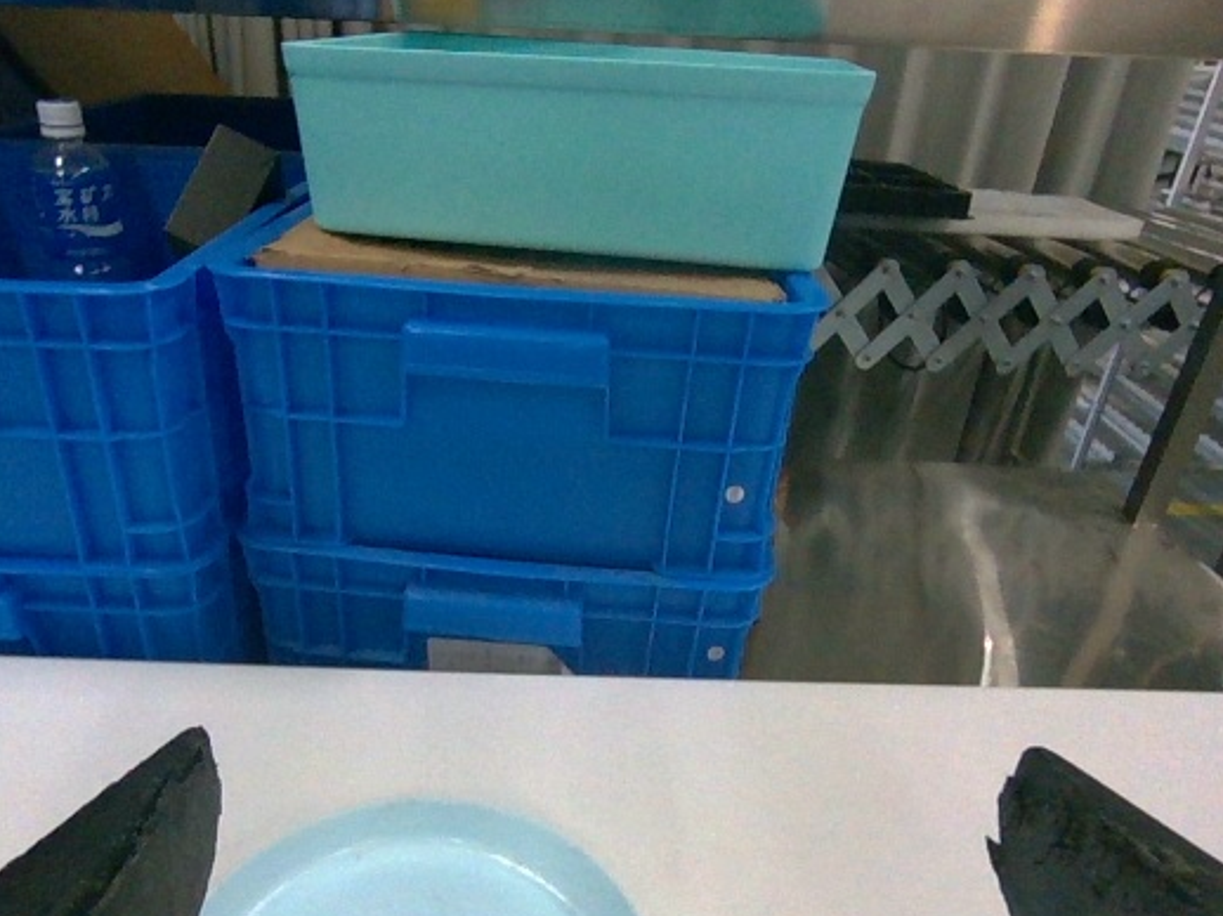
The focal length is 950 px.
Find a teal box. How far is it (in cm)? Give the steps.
Position in the image: (494, 142)
Endpoints: (302, 124), (845, 168)
Apparent size = √((845 - 302)² + (168 - 124)²) = 545 px
Physical size ≈ 29.3 cm
Depth = focal length · physical size / apparent size = 950 · 29.3 / 545 = 51.1 cm
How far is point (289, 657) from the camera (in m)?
0.588
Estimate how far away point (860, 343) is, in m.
1.374
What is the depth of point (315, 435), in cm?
51.3
